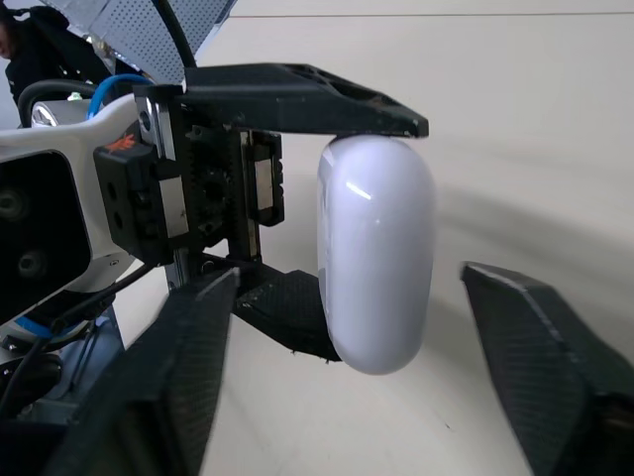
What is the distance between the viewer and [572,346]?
63mm

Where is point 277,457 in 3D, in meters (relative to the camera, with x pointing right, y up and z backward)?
(-0.023, -0.120, -0.213)

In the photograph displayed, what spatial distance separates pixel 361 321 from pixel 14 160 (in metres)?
0.104

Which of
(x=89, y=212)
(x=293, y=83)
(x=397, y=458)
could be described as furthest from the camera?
(x=397, y=458)

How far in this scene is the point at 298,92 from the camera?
3.58 inches

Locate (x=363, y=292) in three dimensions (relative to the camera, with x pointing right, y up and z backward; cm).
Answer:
(0.9, -1.0, -7.6)

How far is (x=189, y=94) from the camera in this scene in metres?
0.115

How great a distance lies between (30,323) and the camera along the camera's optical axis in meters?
0.224

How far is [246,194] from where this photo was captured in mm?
144

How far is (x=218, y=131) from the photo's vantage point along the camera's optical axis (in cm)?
13.1

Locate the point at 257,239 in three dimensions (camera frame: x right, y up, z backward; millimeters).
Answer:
(-25, 1, -154)

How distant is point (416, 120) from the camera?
77 millimetres

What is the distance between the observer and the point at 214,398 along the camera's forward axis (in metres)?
0.080

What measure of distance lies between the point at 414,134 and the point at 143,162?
8.0 cm

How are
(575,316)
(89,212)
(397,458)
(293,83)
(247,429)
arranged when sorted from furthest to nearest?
(247,429) > (397,458) > (89,212) > (293,83) > (575,316)

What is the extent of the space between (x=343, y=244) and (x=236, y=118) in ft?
0.179

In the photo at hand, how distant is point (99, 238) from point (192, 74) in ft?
0.208

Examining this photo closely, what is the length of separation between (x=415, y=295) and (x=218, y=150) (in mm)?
89

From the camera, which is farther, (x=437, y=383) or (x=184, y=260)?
(x=437, y=383)

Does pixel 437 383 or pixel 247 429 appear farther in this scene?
pixel 247 429

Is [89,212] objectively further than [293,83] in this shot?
Yes

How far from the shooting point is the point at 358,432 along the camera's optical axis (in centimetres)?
19.1

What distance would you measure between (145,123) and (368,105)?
7.7 centimetres
